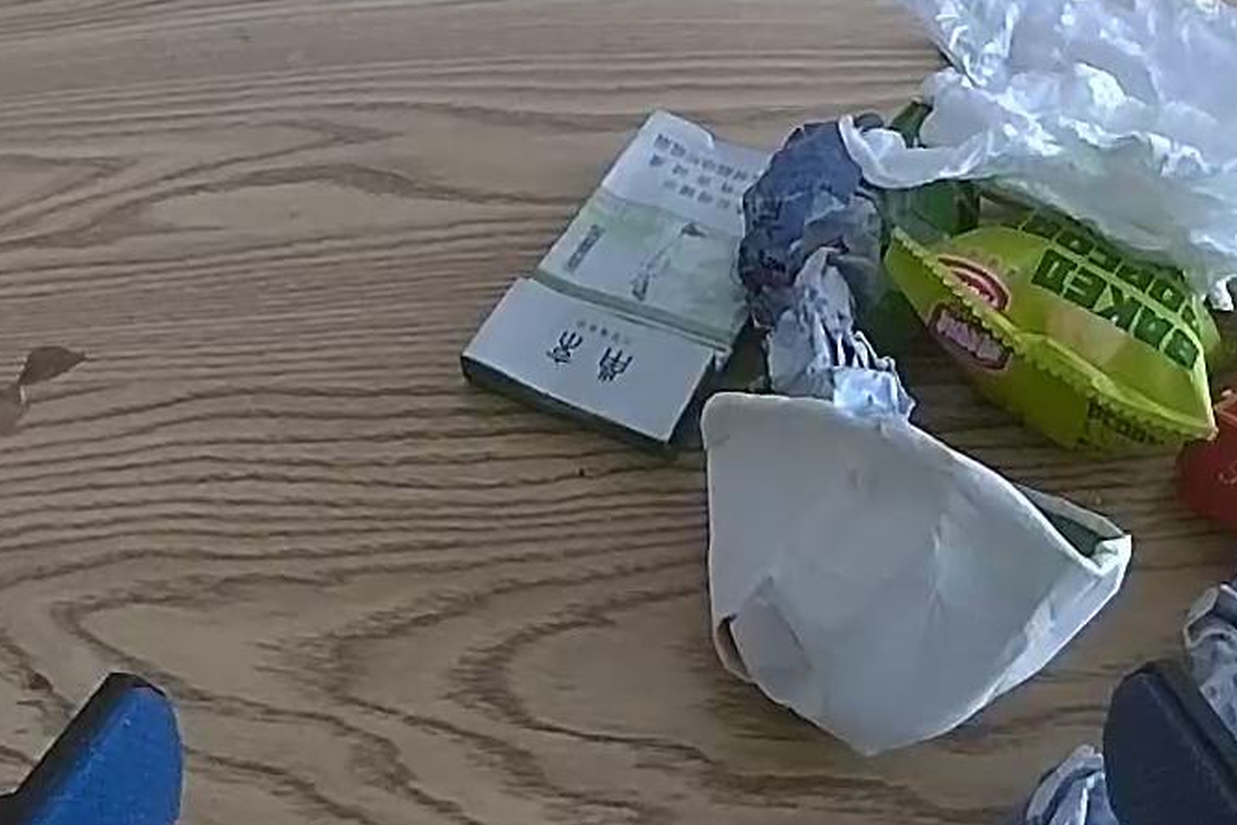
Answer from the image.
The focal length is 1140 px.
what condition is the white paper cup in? crushed and flattened
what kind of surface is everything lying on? a brown wood-grain surface
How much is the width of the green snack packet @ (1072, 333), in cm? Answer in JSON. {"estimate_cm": 4.2}
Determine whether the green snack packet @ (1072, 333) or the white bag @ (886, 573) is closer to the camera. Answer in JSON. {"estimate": "white bag"}
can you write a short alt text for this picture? a gripper's view of a pile of litter, including a squashed cup, a small box, crumpled paper, a green packet and a plastic bag.
